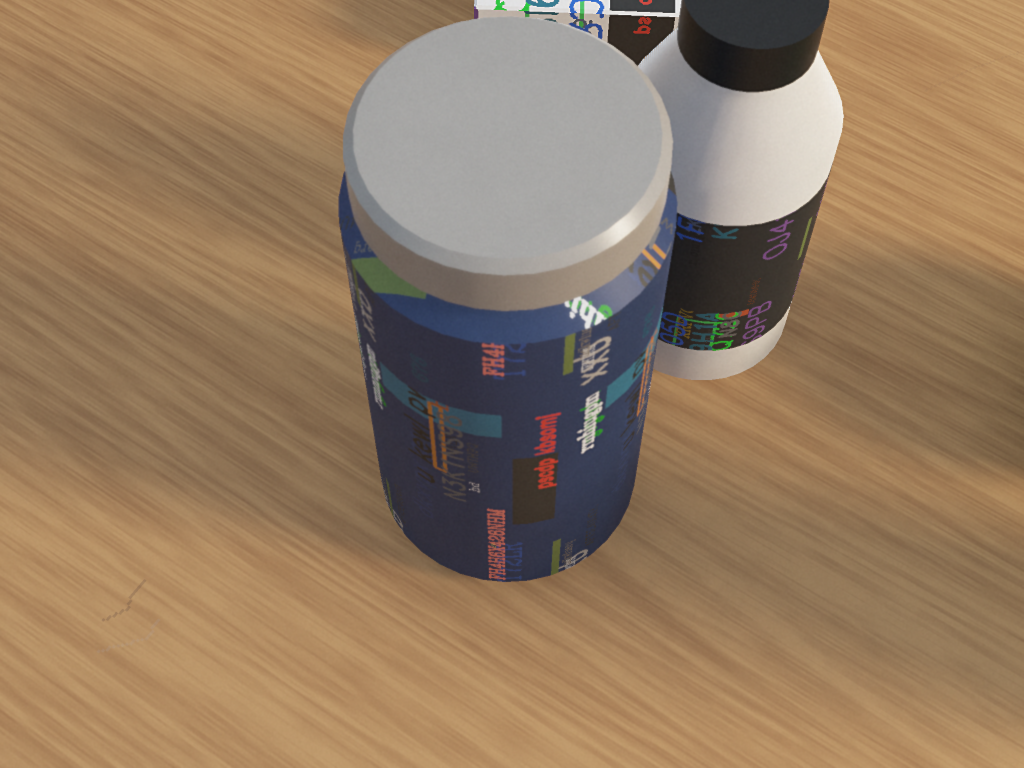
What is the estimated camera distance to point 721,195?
32.8 cm

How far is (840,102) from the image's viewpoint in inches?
13.33

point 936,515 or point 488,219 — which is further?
point 936,515

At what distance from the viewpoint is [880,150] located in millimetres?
435

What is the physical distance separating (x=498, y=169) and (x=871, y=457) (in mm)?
165

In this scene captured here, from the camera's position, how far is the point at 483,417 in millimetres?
292

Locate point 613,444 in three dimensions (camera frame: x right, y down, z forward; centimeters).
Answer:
(2.2, 1.3, 32.0)

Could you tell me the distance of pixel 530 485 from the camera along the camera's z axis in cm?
31.7

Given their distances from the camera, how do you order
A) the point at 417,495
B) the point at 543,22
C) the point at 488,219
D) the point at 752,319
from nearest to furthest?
1. the point at 488,219
2. the point at 543,22
3. the point at 417,495
4. the point at 752,319

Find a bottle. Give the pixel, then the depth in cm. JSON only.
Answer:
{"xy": [741, 174], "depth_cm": 32.5}

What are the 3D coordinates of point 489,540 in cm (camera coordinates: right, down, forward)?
(-0.5, 3.5, 34.1)

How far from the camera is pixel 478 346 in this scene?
0.269m

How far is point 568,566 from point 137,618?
104 millimetres

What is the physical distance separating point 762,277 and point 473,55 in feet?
0.367

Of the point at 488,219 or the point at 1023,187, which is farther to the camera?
the point at 1023,187

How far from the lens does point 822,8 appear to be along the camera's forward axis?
0.307 metres

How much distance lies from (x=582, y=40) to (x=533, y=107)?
0.72 inches

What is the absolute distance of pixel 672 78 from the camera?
323 mm
